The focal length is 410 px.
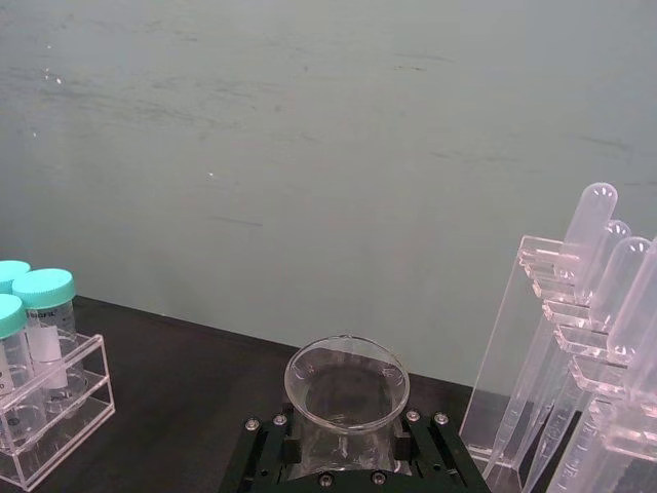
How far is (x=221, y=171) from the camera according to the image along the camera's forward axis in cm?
76.4

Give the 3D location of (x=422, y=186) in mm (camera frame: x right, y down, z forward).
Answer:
(161, -103, 682)

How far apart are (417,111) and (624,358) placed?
1.806 ft

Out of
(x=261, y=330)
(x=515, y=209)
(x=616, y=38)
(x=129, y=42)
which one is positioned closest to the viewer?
(x=616, y=38)

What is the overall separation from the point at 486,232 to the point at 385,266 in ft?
0.619

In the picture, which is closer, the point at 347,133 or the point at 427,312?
the point at 347,133

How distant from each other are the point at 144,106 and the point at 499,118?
62.1cm

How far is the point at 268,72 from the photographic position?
670mm

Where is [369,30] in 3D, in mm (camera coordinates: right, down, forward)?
(64, -328, 607)

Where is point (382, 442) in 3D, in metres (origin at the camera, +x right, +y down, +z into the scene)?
(0.018, 0.064, 0.133)

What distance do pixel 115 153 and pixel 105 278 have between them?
1.029 ft

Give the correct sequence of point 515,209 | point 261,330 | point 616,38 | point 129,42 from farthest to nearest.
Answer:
point 261,330 > point 129,42 > point 515,209 > point 616,38

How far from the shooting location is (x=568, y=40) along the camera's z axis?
0.554 meters

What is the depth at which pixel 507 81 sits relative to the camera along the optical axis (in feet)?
1.927

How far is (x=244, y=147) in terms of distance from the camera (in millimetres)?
733

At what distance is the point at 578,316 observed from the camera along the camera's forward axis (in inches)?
7.16

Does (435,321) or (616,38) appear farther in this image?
(435,321)

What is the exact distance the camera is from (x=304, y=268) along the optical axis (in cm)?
81.0

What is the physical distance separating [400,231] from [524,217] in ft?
0.666

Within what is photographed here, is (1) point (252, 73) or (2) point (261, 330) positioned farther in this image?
(2) point (261, 330)

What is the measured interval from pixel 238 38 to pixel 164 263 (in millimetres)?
487

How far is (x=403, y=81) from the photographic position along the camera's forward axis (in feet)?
2.041

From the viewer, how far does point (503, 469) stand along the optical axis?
309mm
